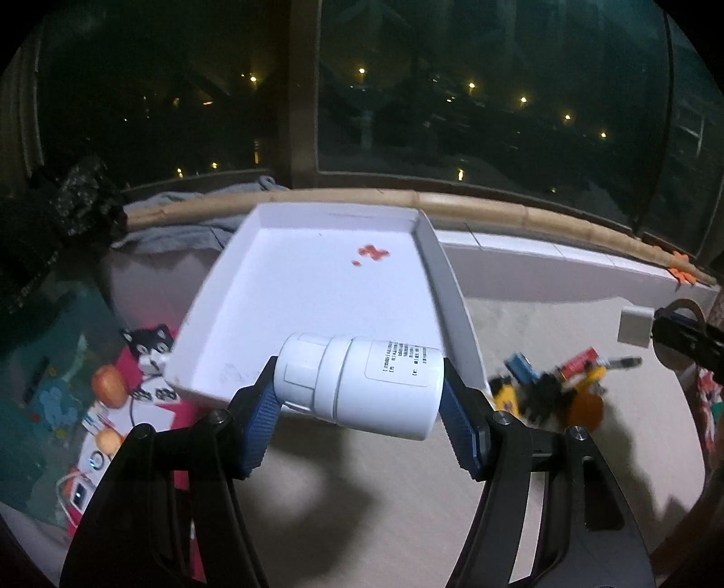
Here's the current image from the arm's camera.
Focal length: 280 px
Taking depth into account, the spot at 446,402 and the spot at 542,338 are 24.9 cm apart.
The z-distance from the camera to the spot at 341,414 is 8.6 cm.
In camera coordinates, the spot at 445,228 has a depth of 43.7 cm.
The range from the camera to the spot at 276,114 is 39.9 cm.
